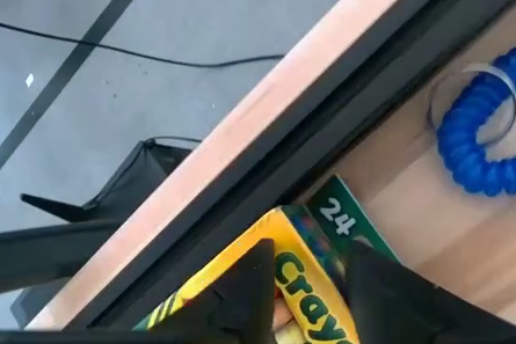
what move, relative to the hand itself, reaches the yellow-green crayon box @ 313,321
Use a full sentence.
To land the fingertips on the yellow-green crayon box @ 313,321, translate the gripper 0.0 cm to the right, 1.5 cm down and 0.9 cm back.
